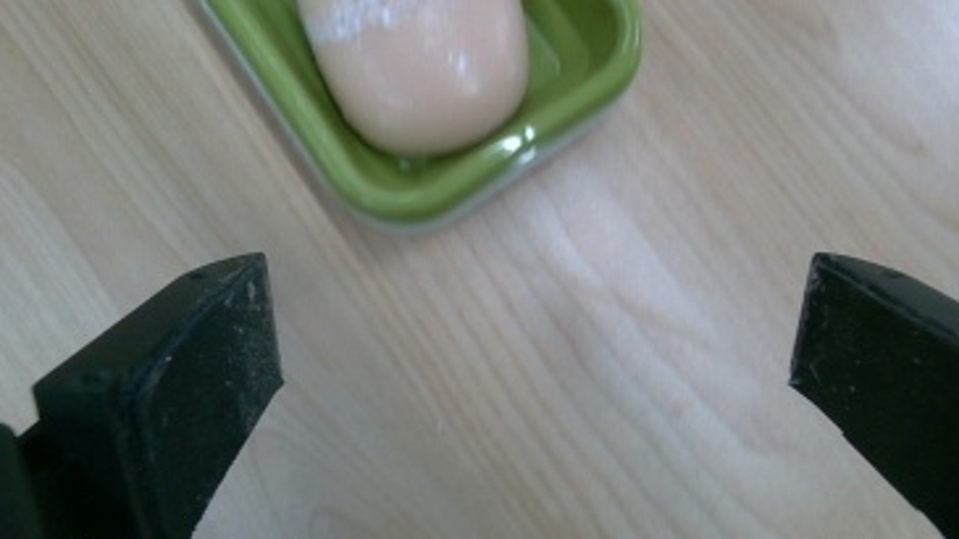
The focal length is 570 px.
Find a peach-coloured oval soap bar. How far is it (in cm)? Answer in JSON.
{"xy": [408, 6], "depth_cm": 14.0}
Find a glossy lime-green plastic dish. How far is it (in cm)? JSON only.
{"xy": [400, 190], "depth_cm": 14.3}
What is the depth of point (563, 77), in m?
0.168
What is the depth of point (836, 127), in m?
0.184
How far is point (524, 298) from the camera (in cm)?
17.5
